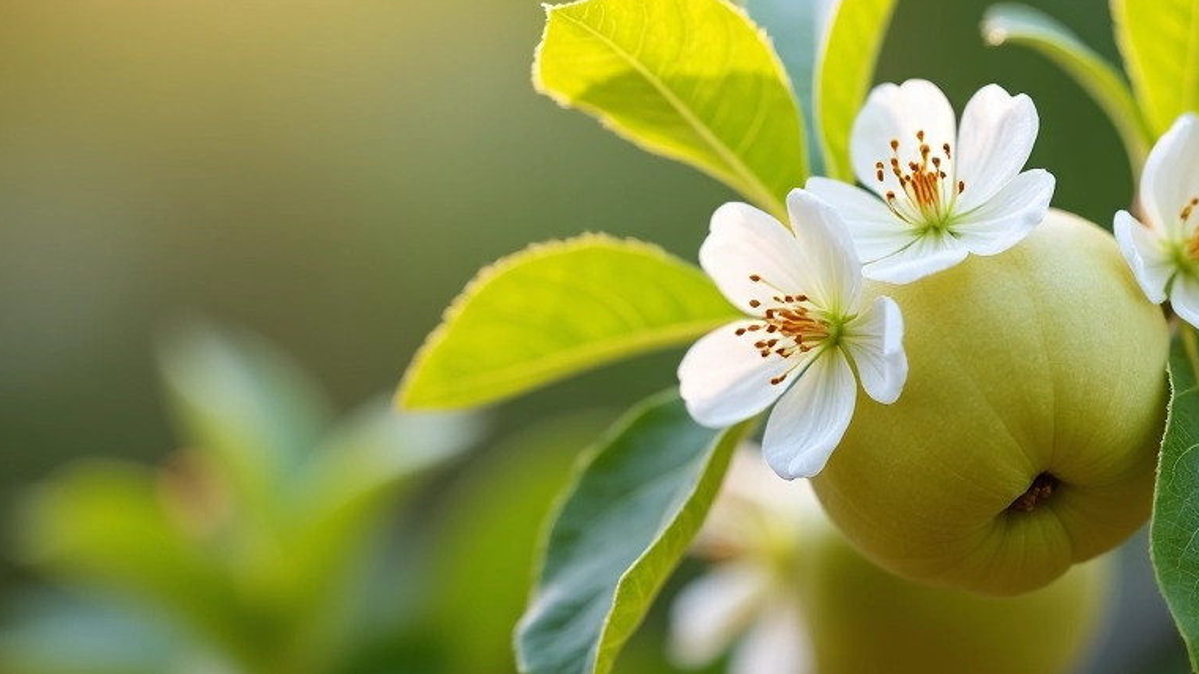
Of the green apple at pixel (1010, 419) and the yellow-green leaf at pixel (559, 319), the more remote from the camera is the yellow-green leaf.
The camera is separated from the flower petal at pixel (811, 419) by 29.6 cm.
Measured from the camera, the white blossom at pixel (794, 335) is 30.5 cm away.
